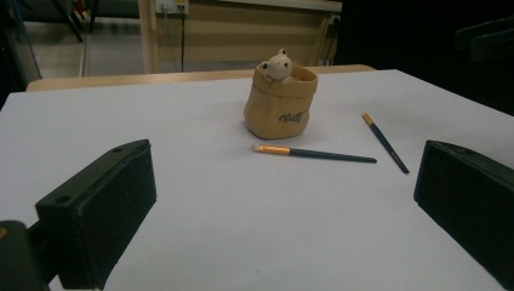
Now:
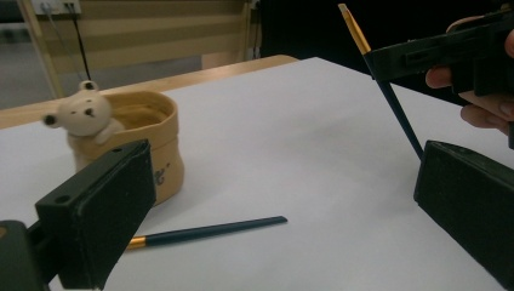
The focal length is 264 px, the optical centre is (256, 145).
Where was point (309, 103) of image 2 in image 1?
[390, 101]
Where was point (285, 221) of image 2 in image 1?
[375, 162]
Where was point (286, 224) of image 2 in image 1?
[375, 165]
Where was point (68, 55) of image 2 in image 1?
[171, 47]
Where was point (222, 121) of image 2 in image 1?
[323, 101]
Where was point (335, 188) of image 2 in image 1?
[410, 154]
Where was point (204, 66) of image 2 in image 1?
hidden
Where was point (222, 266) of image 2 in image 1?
[336, 173]
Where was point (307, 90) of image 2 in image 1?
[388, 92]
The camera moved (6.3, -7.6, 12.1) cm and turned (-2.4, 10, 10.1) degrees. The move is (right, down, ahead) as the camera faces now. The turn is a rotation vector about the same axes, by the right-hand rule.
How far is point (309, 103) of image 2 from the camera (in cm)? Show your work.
Match in image 1: (390, 101)
Lens distortion: small
With the camera's turn undone = (390, 101) rotated by (2.4, -10, -10.1) degrees = (328, 75)
Parallax in y = 75 − 103 = -28 px
Pixels from centre = 75 − 145 = -70 px
Depth = (focal length × move down − pixels from centre × move ahead) ÷ parallax = (264 × (-7.6) − (-70) × 12.1) ÷ (-28) = (-2006.4 − (-847)) ÷ (-28) = -1159.4 ÷ (-28) = 41.4 cm
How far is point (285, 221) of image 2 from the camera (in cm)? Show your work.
Match in image 1: (375, 162)
Lens distortion: small
With the camera's turn undone = (375, 162) rotated by (2.4, -10, -10.1) degrees = (323, 134)
Parallax in y = 134 − 221 = -87 px
Pixels from centre = 134 − 145 = -11 px
Depth = (focal length × move down − pixels from centre × move ahead) ÷ parallax = (264 × (-7.6) − (-11) × 12.1) ÷ (-87) = (-2006.4 − (-133.1)) ÷ (-87) = -1873.3 ÷ (-87) = 21.5 cm
